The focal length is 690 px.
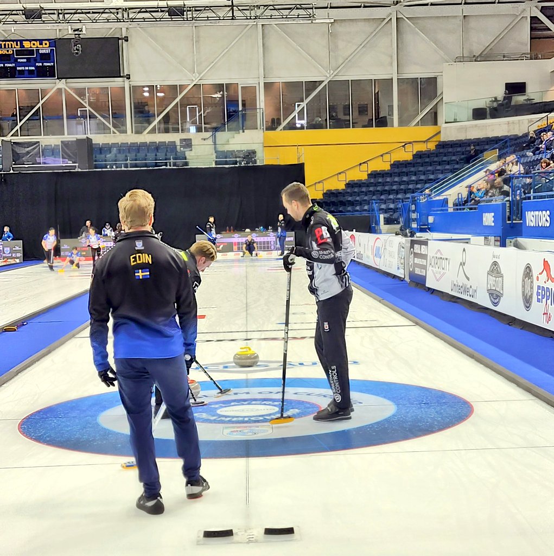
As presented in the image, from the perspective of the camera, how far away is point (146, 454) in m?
3.67

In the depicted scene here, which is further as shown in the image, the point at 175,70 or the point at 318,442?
the point at 175,70

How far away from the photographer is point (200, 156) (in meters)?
30.6

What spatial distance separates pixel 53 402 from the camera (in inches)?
250

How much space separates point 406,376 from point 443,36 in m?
31.3

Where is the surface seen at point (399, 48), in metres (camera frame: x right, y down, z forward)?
(6.15, -11.50, 34.53)

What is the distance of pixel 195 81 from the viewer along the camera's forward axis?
112ft

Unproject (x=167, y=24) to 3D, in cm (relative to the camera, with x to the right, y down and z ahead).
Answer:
(-531, -1233, 3353)

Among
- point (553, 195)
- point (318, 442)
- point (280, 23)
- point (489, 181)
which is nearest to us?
point (318, 442)

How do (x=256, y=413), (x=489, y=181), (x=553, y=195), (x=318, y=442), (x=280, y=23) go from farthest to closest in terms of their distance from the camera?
(x=280, y=23) > (x=489, y=181) > (x=553, y=195) > (x=256, y=413) > (x=318, y=442)

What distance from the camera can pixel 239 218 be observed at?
1225 inches

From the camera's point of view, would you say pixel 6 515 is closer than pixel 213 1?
Yes

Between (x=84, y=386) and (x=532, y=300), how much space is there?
572 centimetres

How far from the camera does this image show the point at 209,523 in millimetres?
3473

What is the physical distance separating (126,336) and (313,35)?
3328 centimetres

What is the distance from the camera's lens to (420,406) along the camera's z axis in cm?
578

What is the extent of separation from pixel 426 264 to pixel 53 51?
1474 cm

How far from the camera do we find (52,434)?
17.3 feet

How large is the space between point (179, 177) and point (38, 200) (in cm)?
634

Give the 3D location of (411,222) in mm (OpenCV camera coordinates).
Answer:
(4925, -2035, 25188)

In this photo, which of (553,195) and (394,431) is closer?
(394,431)

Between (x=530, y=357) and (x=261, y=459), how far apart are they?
14.0 ft

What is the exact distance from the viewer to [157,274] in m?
3.55
